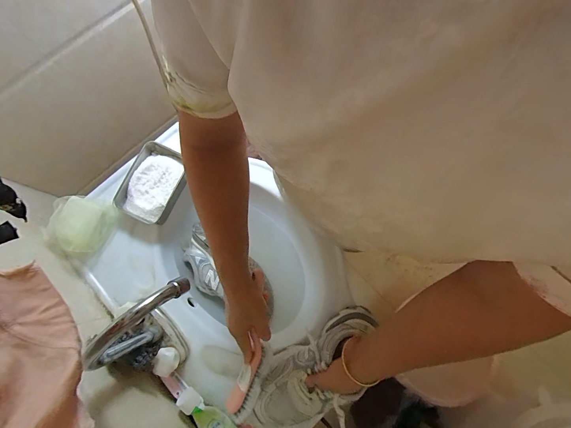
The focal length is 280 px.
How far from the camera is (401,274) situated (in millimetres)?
1206

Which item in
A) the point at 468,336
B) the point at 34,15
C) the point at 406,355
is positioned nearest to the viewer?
the point at 468,336

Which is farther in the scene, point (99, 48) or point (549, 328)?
point (99, 48)

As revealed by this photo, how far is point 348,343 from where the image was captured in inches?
15.97

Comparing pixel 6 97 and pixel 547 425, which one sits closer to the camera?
pixel 6 97

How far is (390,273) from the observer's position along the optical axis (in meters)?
1.21

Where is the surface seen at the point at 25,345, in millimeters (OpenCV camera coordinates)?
(-187, 95, 198)

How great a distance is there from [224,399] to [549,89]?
0.56 metres

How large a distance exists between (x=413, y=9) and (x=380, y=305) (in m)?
1.21

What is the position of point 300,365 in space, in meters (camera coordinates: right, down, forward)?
(0.024, 0.240, 0.437)

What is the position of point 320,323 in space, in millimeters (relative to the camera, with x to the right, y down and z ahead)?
(62, 197, 497)

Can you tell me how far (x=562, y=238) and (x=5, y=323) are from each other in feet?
1.16

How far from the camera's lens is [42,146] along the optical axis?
21.88 inches

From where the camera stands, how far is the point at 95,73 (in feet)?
1.70

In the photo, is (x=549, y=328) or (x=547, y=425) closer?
(x=549, y=328)

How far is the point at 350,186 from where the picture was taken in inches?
8.57

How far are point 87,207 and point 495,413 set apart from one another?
1.22 metres

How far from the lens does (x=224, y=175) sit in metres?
0.34

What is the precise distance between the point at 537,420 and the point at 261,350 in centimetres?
83.8

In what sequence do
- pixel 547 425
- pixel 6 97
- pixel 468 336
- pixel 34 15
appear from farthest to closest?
pixel 547 425
pixel 6 97
pixel 34 15
pixel 468 336

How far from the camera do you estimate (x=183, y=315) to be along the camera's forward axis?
52.1 cm

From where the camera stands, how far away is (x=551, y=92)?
116 millimetres

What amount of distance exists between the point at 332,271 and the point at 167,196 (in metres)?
0.34
